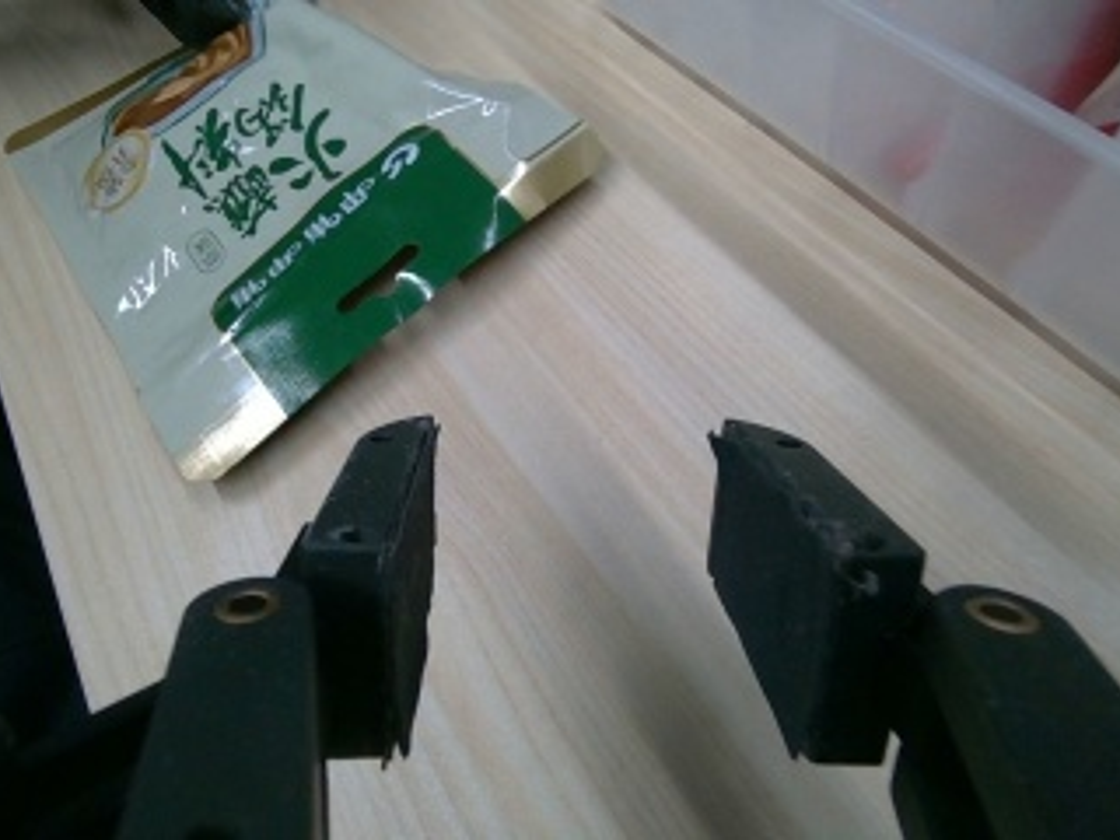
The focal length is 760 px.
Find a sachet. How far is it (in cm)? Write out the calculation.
Pixel: (302, 194)
Edge pixels: (96, 315), (513, 85)
Size in pixels = √((513 - 96)² + (315 - 85)²) = 476 px
True size ≈ 13.7 cm
Depth = focal length × true size / size in pixels = 760 × 13.7 / 476 = 21.9 cm
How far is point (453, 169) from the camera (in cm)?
19.7
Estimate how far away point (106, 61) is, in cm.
29.1
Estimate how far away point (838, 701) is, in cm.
7.3
